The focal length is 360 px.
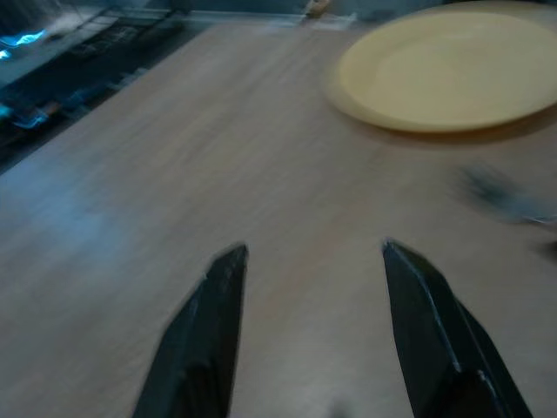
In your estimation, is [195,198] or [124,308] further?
[195,198]

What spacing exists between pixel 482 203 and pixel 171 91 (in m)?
0.388

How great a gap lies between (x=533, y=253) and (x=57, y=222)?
0.380 metres

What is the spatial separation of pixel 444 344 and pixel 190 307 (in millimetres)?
52

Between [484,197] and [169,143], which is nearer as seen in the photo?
[484,197]

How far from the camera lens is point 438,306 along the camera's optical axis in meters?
0.074

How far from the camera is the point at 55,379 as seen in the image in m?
0.231

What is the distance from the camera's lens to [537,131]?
0.255 metres

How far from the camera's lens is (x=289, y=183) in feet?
0.956

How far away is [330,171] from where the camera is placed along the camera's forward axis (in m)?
0.288

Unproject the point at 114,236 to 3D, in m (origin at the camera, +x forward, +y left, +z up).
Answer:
(0.306, 0.143, -0.022)

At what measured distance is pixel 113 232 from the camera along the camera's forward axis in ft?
1.014

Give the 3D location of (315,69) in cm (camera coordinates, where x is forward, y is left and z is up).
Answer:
(40.2, -3.8, 15.8)

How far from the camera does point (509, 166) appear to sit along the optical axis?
0.796 feet

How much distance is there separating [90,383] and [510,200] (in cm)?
28.7

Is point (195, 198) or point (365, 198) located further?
point (195, 198)

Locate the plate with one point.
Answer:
(452, 70)

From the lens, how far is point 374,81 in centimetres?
33.6
